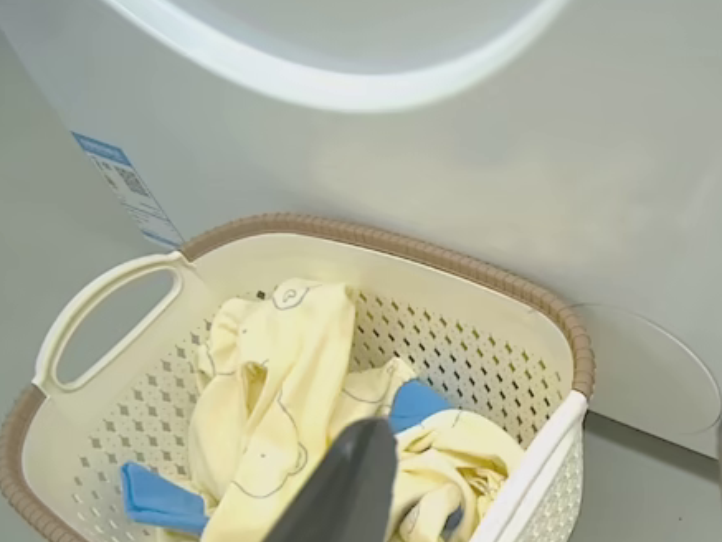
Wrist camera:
How far does the blue label near (123, 177) lie from the point of view of this shot?

about 69.6cm

How far does pixel (114, 480) lie from the point of view of this shot?

about 50.9cm

How far does pixel (175, 60) lie from the point of view of this shot?

about 51.3cm

How far does pixel (235, 526) lie from the point of view of this shot?

about 46.5cm

